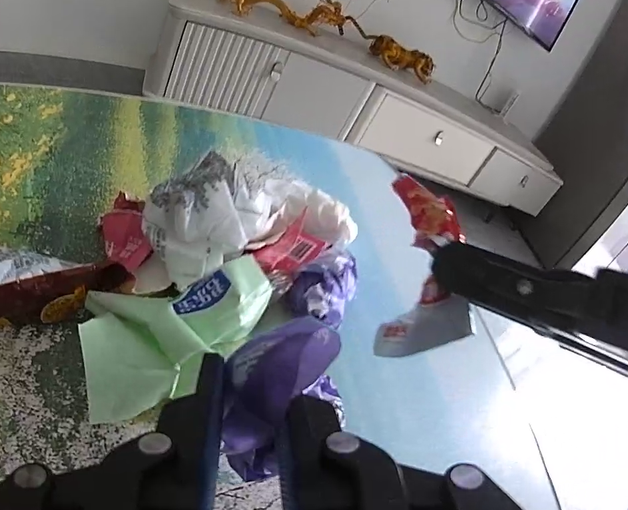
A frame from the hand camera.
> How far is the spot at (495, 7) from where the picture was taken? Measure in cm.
roughly 122.8cm
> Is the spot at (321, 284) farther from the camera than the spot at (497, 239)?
no
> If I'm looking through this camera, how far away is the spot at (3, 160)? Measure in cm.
roughly 21.8cm
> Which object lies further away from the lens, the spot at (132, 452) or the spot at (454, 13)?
the spot at (454, 13)
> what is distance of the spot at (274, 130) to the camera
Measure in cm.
roughly 40.1cm
